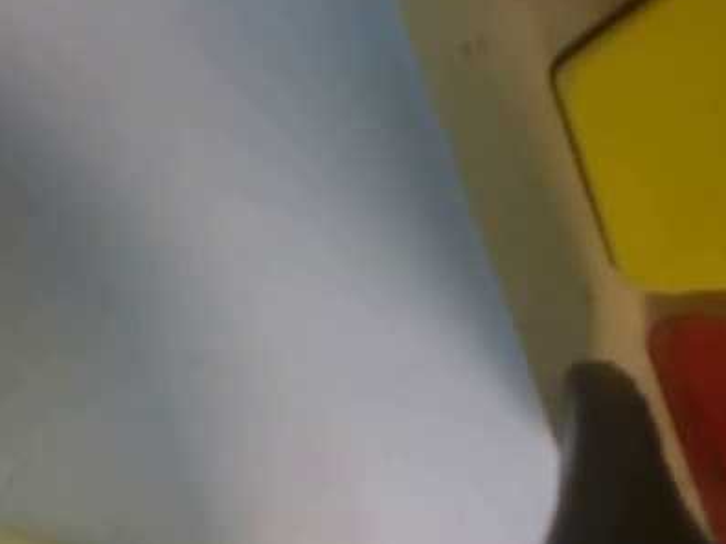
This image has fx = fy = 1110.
Need the closer of the surface at (x=510, y=535) and the surface at (x=585, y=35) to the camera.
Answer: The surface at (x=585, y=35).
the depth at the surface at (x=221, y=78)?
Answer: Approximately 13.0cm.
camera to the surface at (x=304, y=454) distance pls
Answer: Approximately 14.1cm.
Is the surface at (x=133, y=140) less than 30cm away from where the picture was taken?
Answer: Yes.
Is the surface at (x=155, y=364) out past 7cm from the camera?
Answer: Yes.
From the viewpoint of this shot, is the surface at (x=355, y=41) under 5cm away?
Answer: No.
